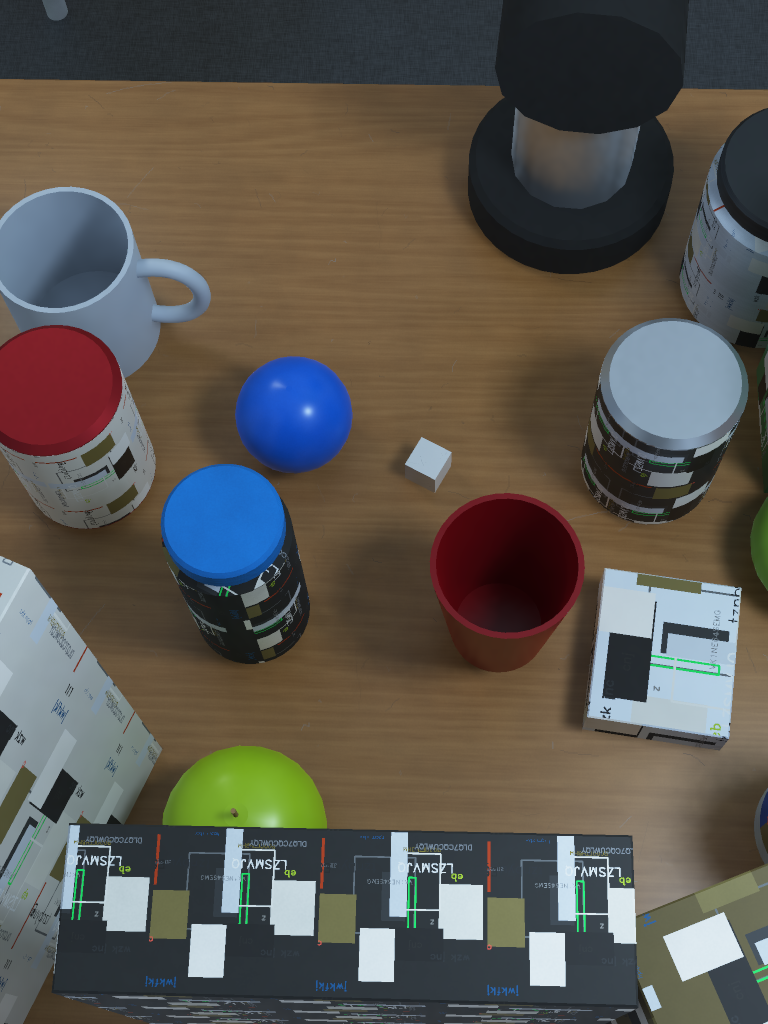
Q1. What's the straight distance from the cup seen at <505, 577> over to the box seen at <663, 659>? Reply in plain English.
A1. A string stretched from the cup seen at <505, 577> to the box seen at <663, 659> would measure 96 mm.

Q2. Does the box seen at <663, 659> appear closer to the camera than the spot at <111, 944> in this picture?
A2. No

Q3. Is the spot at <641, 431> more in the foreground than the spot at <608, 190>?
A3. Yes

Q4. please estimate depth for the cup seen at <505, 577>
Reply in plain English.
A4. The camera's distance to the cup seen at <505, 577> comes out to 817 mm.

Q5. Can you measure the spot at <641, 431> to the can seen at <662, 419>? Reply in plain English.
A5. From the spot at <641, 431> to the can seen at <662, 419> it is 12 mm.

